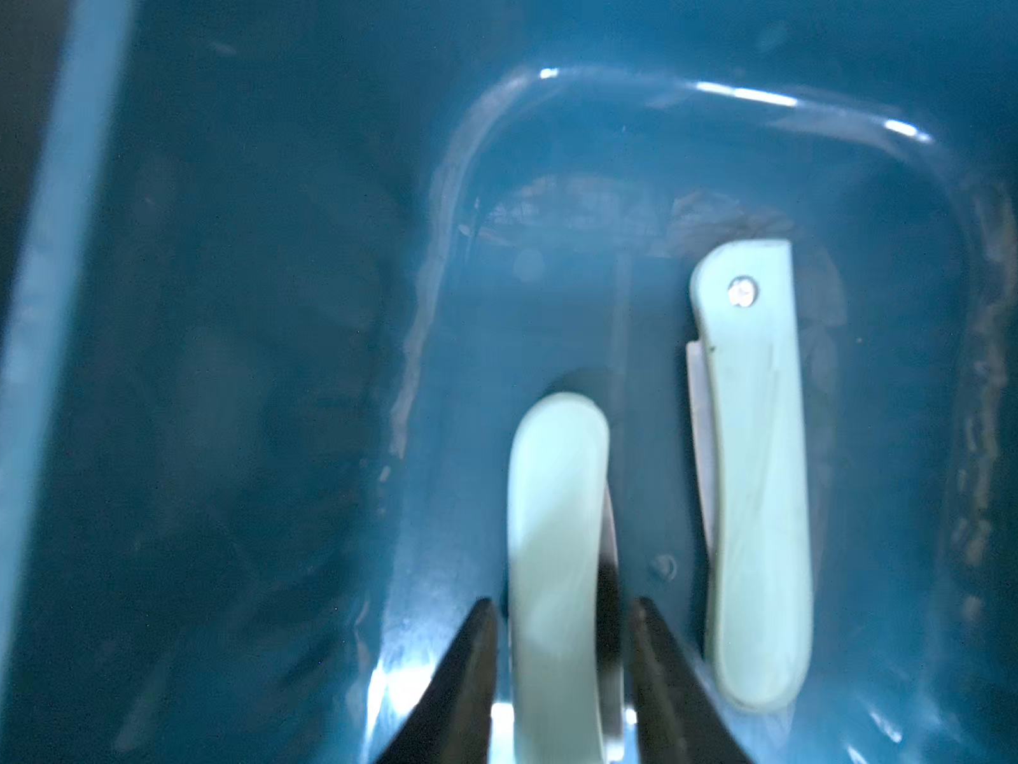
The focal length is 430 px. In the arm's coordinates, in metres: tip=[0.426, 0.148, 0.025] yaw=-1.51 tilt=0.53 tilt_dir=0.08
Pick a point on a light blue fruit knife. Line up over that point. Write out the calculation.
Light blue fruit knife: pixel (557, 516)
Going straight down, the gripper lands at: (561, 626)
Error right in the image ≈ -0.002 m
Error up in the image ≈ 0.023 m
Image right, in the arm's axes = (cos(yaw), sin(yaw)) = (cos(-1.51), sin(-1.51)) = (0.061, -0.998)
Image up, in the arm's axes = (-sin(yaw), cos(yaw)) = (0.998, 0.061)
Move = error right × image right + error up × image up = -0.002 × (0.061, -0.998) + 0.023 × (0.998, 0.061) = (0.023, 0.003) m
Goal = tip + move = (0.426, 0.148) + (0.023, 0.003) = (0.449, 0.151) m
Length of the move = √(0.023² + 0.003²) = 0.023 m
Already lined up (within 0.02 m)? 0.023 ≥ 0.02, so no
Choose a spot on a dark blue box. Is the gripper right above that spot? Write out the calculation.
Dark blue box: pixel (216, 332)
Going straight down, the gripper lands at: (561, 626)
Error right in the image ≈ -0.047 m
Error up in the image ≈ 0.054 m
Image right, in the arm's axes = (cos(yaw), sin(yaw)) = (cos(-1.51), sin(-1.51)) = (0.061, -0.998)
Image up, in the arm's axes = (-sin(yaw), cos(yaw)) = (0.998, 0.061)
Move = error right × image right + error up × image up = -0.047 × (0.061, -0.998) + 0.054 × (0.998, 0.061) = (0.051, 0.050) m
Goal = tip + move = (0.426, 0.148) + (0.051, 0.050) = (0.477, 0.198) m
Length of the move = √(0.051² + 0.050²) = 0.071 m
Lined up (within 0.02 m)? 0.071 ≥ 0.02, so no
